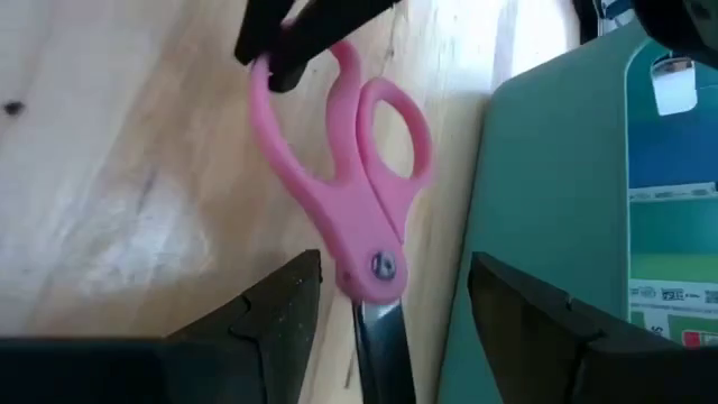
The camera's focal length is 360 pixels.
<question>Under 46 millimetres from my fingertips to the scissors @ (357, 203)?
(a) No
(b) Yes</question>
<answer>b</answer>
